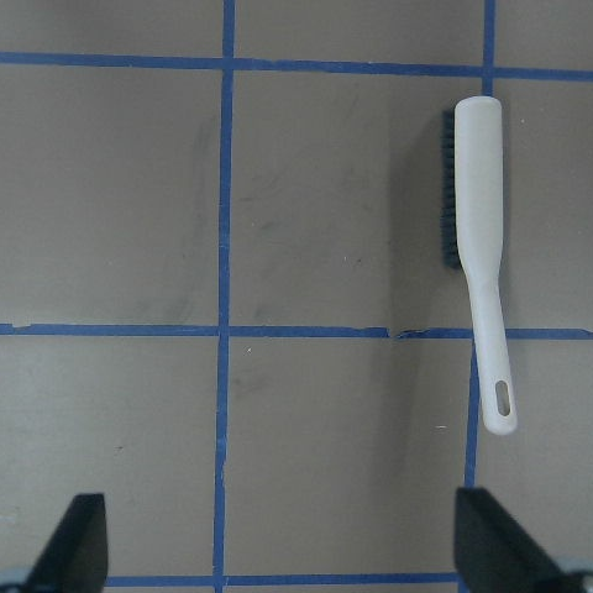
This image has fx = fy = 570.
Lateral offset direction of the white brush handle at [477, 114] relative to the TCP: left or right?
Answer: right
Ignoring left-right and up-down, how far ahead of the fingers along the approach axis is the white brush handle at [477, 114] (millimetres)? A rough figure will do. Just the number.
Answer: 341
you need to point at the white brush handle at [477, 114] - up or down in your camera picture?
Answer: up
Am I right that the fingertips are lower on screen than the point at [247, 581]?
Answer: no
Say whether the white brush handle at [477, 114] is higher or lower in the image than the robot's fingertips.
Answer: higher
